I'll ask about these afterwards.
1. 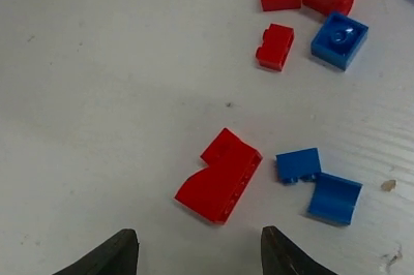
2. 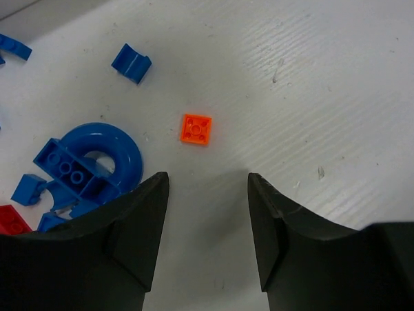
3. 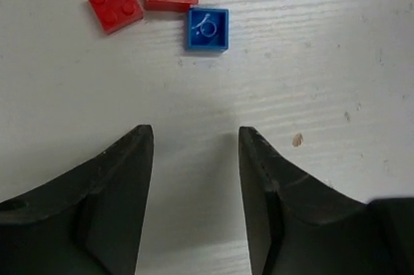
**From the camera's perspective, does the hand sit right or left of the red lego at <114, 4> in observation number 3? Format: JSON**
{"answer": "right"}

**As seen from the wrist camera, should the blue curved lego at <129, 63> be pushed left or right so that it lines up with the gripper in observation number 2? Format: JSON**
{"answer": "right"}

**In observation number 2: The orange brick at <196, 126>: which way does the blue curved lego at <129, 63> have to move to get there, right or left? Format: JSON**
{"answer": "right"}

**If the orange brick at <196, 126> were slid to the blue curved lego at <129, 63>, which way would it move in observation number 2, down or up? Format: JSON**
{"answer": "up"}

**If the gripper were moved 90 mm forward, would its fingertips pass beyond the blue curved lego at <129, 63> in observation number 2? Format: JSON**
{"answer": true}

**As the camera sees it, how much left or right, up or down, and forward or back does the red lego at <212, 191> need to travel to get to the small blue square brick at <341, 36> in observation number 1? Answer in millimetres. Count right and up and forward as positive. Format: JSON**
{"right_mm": 49, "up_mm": 59, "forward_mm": 2}

